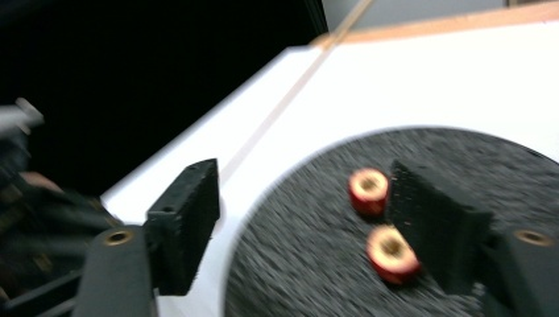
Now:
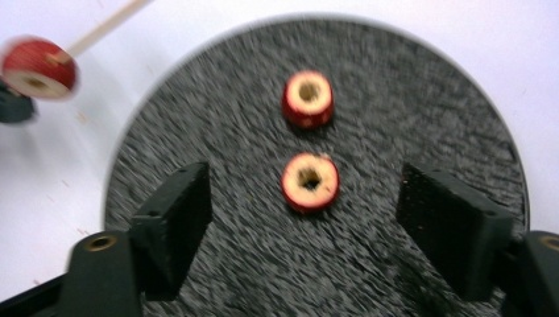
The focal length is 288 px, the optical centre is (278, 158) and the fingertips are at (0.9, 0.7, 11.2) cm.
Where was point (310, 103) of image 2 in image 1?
[372, 191]
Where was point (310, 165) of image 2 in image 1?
[389, 237]
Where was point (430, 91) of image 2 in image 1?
[471, 156]
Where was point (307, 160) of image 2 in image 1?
[385, 233]
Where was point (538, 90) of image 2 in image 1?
out of view
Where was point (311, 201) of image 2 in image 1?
[400, 264]
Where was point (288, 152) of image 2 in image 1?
[364, 234]
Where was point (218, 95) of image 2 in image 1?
[299, 212]
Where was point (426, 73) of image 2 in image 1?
[461, 145]
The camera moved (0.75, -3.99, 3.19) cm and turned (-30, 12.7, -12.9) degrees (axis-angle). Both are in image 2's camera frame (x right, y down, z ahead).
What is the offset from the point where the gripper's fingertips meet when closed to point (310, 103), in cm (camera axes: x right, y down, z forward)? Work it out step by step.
Same point in image 1: (372, 191)
Lens distortion: small
Without the rotation = (372, 191) rotated by (30, -12.7, 12.9) degrees = (316, 50)
Parallax in y = 50 - 103 = -53 px
Pixels from centre = 50 - 158 = -108 px
Depth = (focal length * move down - pixels from centre * move ahead) / parallax = (288 * (-3.99) - (-108) * 3.19) / (-53) = (-1149.12 - (-344.52)) / (-53) = -804.6 / (-53) = 15.2 cm
Right of the camera = (x - centre x) * depth / focal length = (310 - 278) * 15.2 / 288 = 1.7 cm
Down from the camera = (y - centre y) * depth / focal length = (103 - 158) * 15.2 / 288 = -2.9 cm
Offset = (right, down, depth) - fingertips = (1.7, -2.9, 15.2) - (0.9, 0.7, 11.2) = (0.8, -3.6, 4.0) cm
Would the fingertips close on that exact spot? no
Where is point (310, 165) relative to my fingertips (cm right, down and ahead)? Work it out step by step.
Same point in image 1: (389, 237)
Lens distortion: small
Without the rotation = (389, 237) rotated by (30, -12.7, 12.9) degrees = (316, 98)
Parallax in y = 98 - 165 = -67 px
Pixels from centre = 98 - 158 = -60 px
Depth = (focal length * move down - pixels from centre * move ahead) / parallax = (288 * (-3.99) - (-60) * 3.19) / (-67) = (-1149.12 - (-191.4)) / (-67) = -957.72 / (-67) = 14.3 cm
Right of the camera = (x - centre x) * depth / focal length = (310 - 278) * 14.3 / 288 = 1.6 cm
Down from the camera = (y - centre y) * depth / focal length = (165 - 158) * 14.3 / 288 = 0.3 cm
Offset = (right, down, depth) - fingertips = (1.6, 0.3, 14.3) - (0.9, 0.7, 11.2) = (0.7, -0.4, 3.1) cm
Would the fingertips close on that exact spot? no
